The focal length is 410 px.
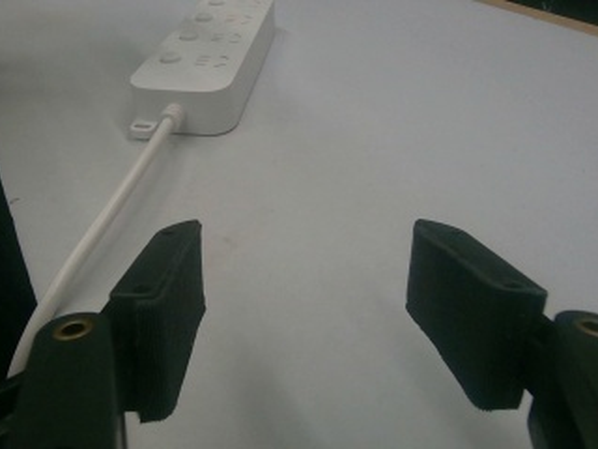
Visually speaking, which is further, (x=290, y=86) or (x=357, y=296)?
(x=290, y=86)

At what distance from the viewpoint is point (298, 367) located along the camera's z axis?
15.1 centimetres

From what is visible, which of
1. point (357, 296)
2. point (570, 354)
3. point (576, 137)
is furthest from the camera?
point (576, 137)

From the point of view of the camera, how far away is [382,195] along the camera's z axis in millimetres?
227

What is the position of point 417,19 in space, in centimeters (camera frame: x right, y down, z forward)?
(12.6, -21.9, 44.5)

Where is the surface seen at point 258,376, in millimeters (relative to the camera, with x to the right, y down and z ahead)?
(-15, 56, 148)

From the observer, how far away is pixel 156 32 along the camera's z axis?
39.3 cm

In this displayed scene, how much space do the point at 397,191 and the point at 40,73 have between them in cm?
30.2

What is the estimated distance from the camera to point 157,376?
0.071 m

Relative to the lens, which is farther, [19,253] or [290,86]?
[290,86]

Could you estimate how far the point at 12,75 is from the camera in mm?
314

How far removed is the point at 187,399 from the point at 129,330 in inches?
3.29

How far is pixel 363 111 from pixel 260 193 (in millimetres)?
116

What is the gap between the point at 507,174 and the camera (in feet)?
0.807

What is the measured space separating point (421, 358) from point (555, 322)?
0.090 meters

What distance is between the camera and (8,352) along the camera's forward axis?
0.150m

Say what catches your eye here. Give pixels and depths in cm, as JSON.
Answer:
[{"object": "strip", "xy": [208, 51], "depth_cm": 28.3}]

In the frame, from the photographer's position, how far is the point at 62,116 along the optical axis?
0.270 meters
